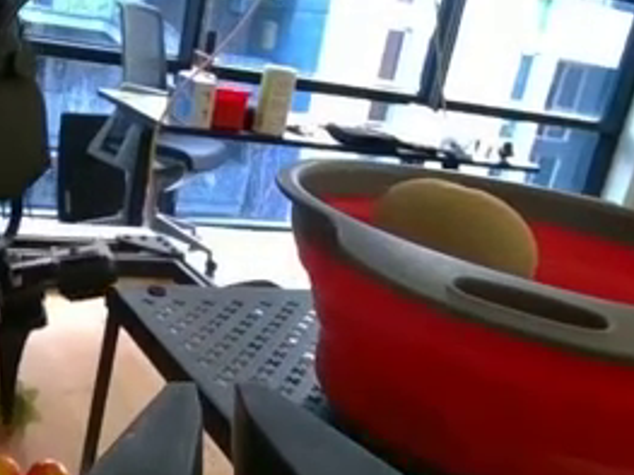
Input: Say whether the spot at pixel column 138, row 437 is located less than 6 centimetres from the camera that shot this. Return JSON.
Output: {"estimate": false}
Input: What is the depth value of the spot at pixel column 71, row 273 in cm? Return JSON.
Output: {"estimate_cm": 40}
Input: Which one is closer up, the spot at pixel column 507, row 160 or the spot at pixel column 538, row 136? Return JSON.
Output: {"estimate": "spot at pixel column 507, row 160"}
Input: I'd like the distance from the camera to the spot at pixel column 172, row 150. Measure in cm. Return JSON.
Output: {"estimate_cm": 326}
